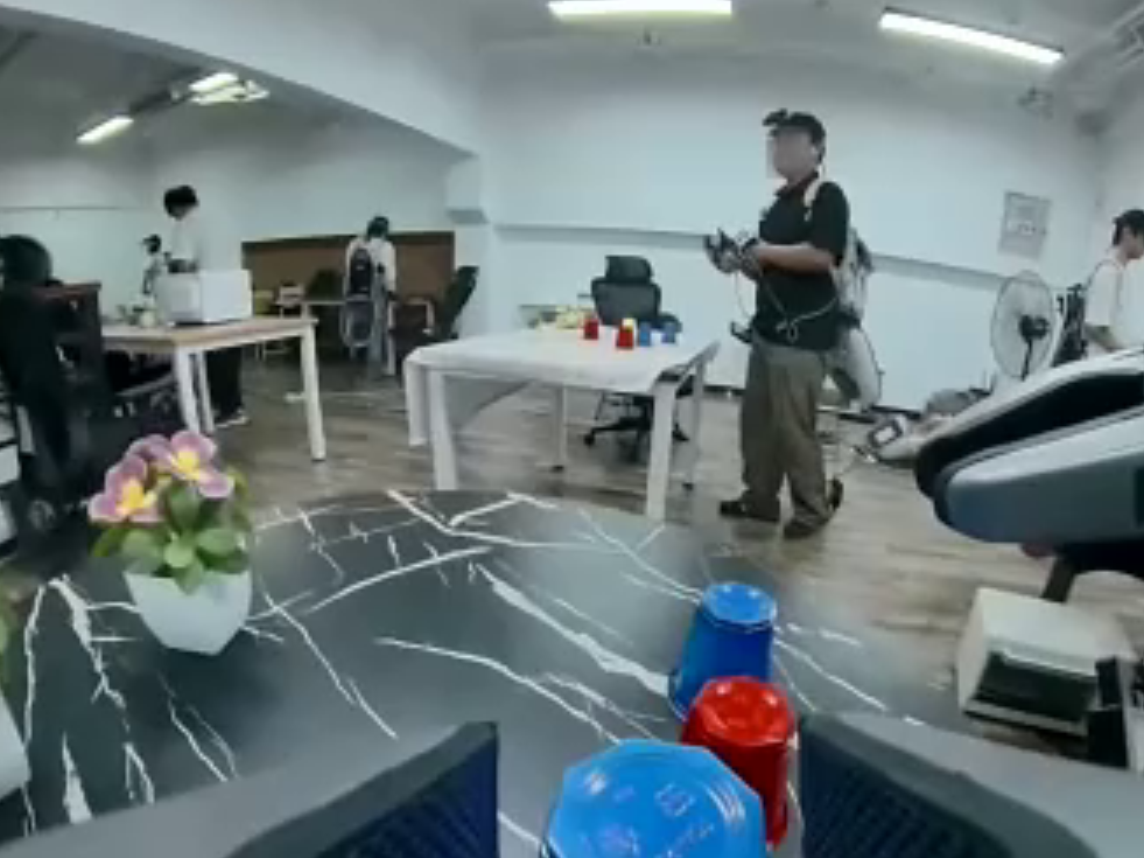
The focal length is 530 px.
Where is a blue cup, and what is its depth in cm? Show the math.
Location: (729, 642)
Opposite edges: (682, 648), (769, 653)
Span in pixels = √((769 - 682)² + (653 - 648)²) = 87 px
Actual span ≈ 5.4 cm
Distance = focal length × actual span / span in pixels = 530 × 5.4 / 87 = 32.9 cm
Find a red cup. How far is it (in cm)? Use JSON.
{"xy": [736, 719], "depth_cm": 23.0}
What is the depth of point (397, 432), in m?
3.043
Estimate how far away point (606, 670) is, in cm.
36.4
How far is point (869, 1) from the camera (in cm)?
286.0
